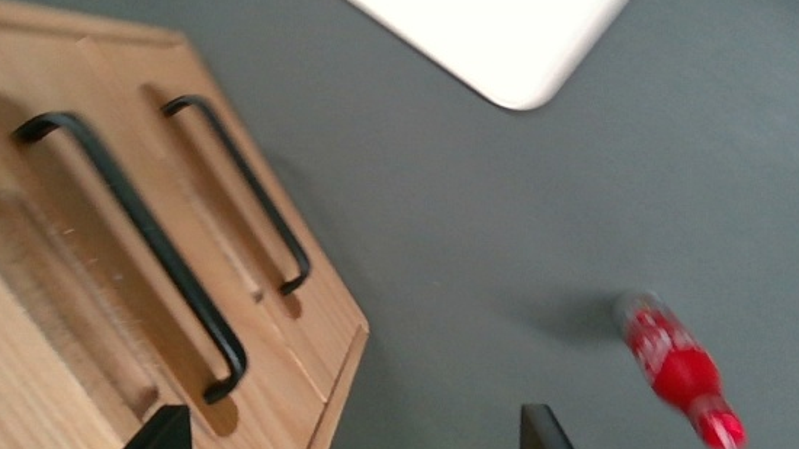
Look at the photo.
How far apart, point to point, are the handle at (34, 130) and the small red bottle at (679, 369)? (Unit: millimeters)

463 mm

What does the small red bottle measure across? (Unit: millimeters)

54 mm

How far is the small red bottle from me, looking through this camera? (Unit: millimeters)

435 mm

